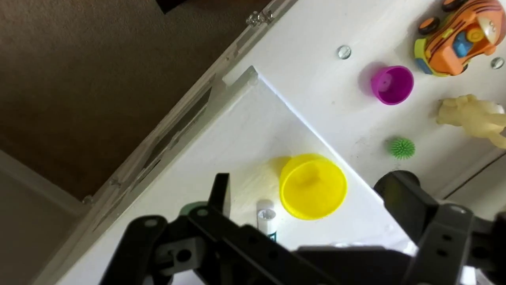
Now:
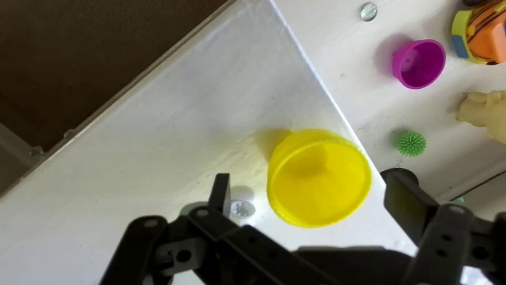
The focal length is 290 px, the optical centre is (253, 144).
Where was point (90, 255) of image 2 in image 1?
hidden
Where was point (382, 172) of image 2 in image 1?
[382, 176]
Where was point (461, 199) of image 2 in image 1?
[460, 191]
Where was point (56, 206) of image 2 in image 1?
hidden
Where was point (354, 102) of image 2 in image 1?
[348, 122]
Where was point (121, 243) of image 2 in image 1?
on the gripper
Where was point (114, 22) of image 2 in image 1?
[135, 78]
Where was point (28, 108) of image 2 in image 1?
[68, 164]
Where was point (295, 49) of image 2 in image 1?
[284, 106]
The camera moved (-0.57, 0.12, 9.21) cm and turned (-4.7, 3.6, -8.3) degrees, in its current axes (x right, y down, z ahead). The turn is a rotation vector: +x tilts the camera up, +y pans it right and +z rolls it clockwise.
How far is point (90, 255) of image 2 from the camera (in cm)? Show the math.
Same point in image 1: hidden, so can't triangulate
Estimated depth ≈ 21.4 cm
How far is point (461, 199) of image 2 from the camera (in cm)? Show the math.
Same point in image 1: (460, 191)
Lens distortion: small
With the camera's turn undone = (460, 191) rotated by (4.7, -3.6, 8.3) degrees = (425, 192)
Parallax in x = 425 - 461 = -36 px
Pixels from centre = 425 - 253 = 172 px
Depth = (focal length × move right - pixels from centre × move ahead) / parallax = (290 × (-0.57) - 172 × 9.21) / (-36) = (-165.3 - 1584.12) / (-36) = -1749.42 / (-36) = 48.6 cm
